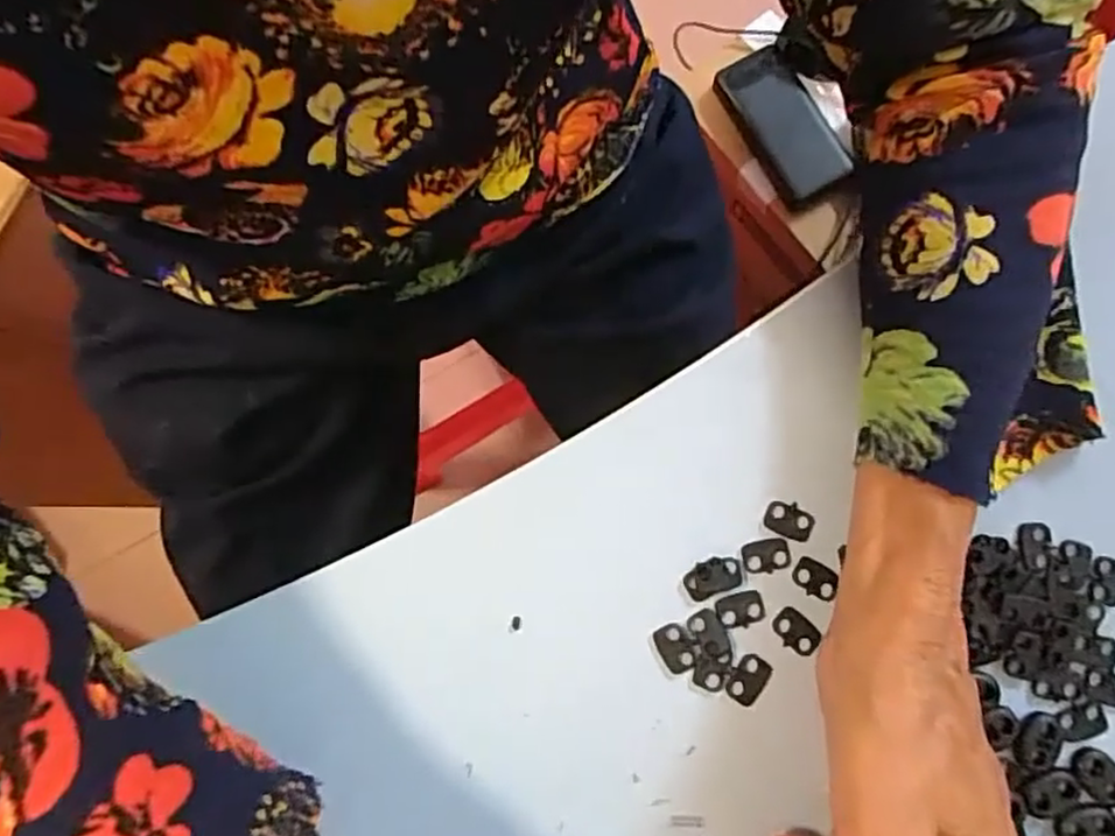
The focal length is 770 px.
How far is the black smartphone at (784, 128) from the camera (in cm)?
75.2
